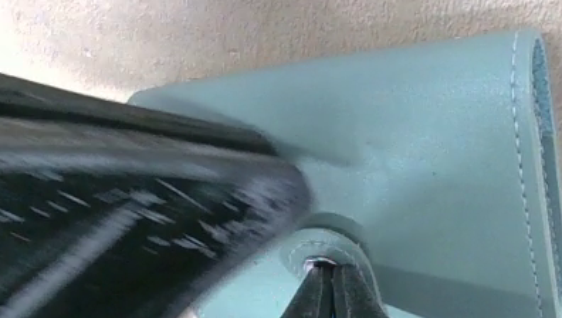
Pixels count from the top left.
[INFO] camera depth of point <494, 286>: 4.8 in
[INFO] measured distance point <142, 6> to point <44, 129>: 2.7 in
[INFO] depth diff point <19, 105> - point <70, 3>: -2.6 in
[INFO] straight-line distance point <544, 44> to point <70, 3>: 4.7 in
